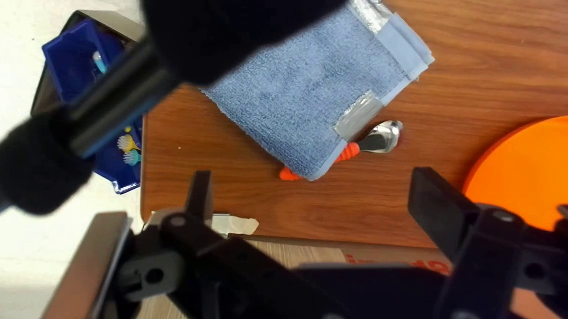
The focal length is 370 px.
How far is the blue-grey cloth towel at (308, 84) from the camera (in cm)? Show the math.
Physical size ≈ 13.3 cm
Opposite edges: (255, 140), (365, 26)
Size in the image = √((365 - 255)² + (140 - 26)²) = 158 px
Distance from the camera = focal length × physical size / size in the image = 370 × 13.3 / 158 = 31.1 cm
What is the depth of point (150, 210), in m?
0.38
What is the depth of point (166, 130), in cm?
35.5
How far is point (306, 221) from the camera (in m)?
0.39
